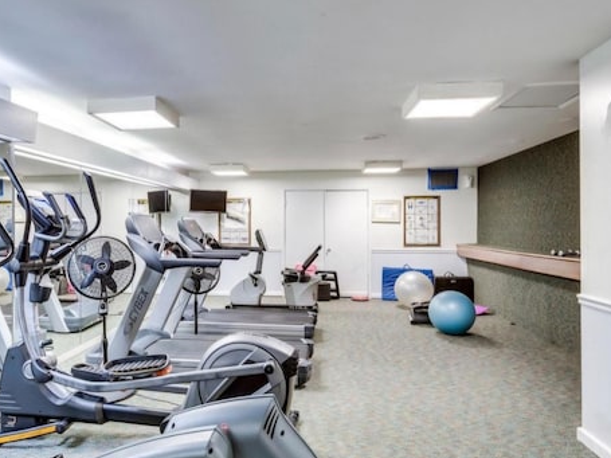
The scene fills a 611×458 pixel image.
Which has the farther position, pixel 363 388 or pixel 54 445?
pixel 363 388

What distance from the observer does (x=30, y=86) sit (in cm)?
284

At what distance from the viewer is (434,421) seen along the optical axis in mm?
2885

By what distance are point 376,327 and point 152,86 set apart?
398 centimetres

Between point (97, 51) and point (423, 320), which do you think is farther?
point (423, 320)

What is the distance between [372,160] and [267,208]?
2.27 meters

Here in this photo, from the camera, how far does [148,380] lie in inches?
83.4

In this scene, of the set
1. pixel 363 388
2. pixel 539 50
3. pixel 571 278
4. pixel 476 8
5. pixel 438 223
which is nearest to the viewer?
pixel 476 8

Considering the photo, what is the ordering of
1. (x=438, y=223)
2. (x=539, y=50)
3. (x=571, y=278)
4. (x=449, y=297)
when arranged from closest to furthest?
(x=539, y=50), (x=571, y=278), (x=449, y=297), (x=438, y=223)

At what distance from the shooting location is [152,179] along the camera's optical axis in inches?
224

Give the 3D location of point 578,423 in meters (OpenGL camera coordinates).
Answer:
(1.76, -1.27, -2.90)

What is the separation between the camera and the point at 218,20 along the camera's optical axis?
6.65 ft

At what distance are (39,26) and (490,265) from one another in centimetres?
648

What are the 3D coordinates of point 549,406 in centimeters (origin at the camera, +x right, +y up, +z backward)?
(174, -128, -319)

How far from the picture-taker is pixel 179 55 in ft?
7.94

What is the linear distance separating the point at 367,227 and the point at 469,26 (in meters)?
5.64

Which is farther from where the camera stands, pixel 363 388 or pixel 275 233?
pixel 275 233

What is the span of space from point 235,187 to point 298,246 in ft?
5.39

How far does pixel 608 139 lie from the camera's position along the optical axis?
2.43 meters

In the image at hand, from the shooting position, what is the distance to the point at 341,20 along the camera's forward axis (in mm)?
2080

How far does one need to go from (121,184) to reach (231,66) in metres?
3.64

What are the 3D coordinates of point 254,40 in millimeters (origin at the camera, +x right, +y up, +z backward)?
(-284, 1019, -2264)

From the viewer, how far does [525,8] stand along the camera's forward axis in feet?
6.74
